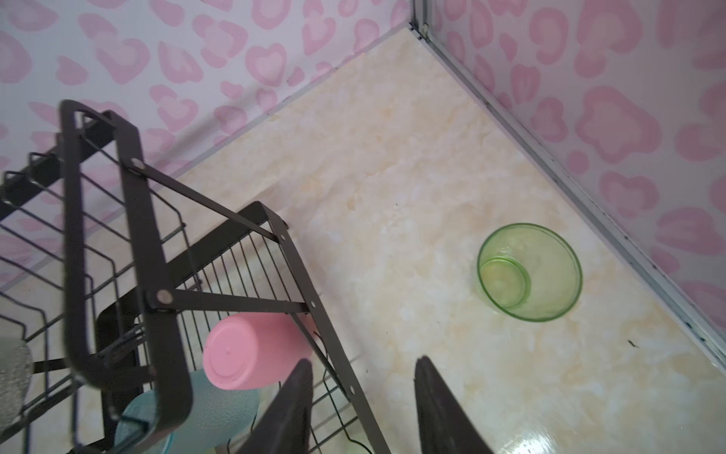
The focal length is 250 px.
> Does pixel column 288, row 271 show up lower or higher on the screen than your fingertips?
higher
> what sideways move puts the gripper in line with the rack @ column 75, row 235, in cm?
left: 12 centimeters
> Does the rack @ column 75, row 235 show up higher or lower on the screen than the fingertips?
higher
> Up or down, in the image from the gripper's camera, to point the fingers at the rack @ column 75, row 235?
up
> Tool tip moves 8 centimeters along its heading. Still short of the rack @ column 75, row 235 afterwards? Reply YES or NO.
NO
